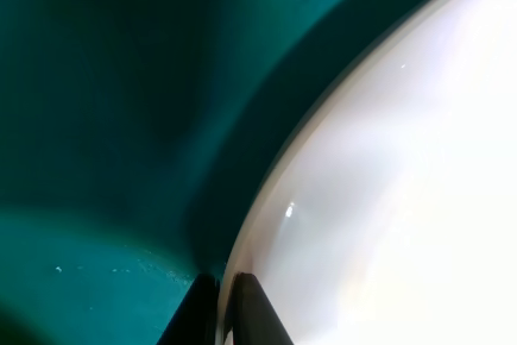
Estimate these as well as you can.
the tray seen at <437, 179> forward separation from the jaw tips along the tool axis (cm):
1.2
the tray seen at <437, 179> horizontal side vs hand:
right
